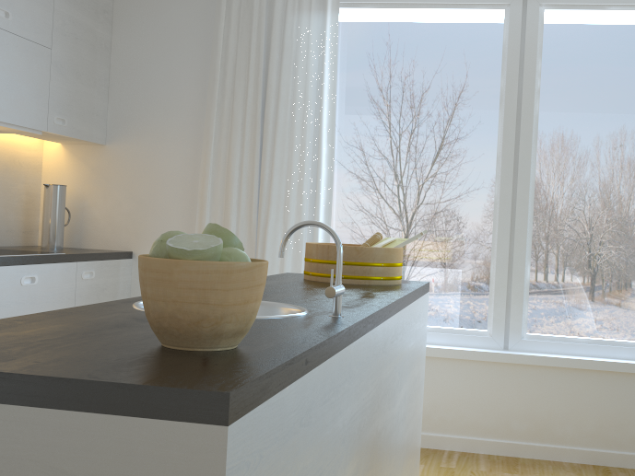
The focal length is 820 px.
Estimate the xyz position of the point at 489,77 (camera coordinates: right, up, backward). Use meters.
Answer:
(0.93, 0.87, -4.34)

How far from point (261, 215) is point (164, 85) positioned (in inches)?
38.2

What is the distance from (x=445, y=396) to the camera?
431 centimetres

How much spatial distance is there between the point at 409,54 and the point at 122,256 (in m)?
1.94

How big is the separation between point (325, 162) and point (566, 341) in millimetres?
1598

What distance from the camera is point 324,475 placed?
60.0 inches

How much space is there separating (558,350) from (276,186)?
1.73 m

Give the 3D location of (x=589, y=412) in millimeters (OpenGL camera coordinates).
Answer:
(1403, -900, -4138)

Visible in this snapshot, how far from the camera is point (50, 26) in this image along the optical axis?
4.15 m

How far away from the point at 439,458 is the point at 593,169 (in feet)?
5.59

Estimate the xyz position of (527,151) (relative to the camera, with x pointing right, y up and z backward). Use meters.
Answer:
(1.12, 0.46, -4.27)

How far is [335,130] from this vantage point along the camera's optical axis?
4.43 m

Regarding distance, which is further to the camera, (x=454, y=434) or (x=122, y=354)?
(x=454, y=434)

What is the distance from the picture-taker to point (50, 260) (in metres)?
3.91

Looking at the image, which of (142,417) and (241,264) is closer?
(142,417)

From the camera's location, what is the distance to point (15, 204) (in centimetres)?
463

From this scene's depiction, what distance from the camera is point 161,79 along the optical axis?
4.69 meters

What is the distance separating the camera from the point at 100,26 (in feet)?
15.2

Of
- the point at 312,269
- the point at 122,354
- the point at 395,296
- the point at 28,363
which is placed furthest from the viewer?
the point at 312,269

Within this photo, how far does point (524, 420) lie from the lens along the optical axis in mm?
4216

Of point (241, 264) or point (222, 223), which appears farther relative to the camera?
point (222, 223)

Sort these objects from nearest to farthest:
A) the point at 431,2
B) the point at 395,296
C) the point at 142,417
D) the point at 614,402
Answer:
the point at 142,417
the point at 395,296
the point at 614,402
the point at 431,2

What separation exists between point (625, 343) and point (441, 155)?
4.56 feet
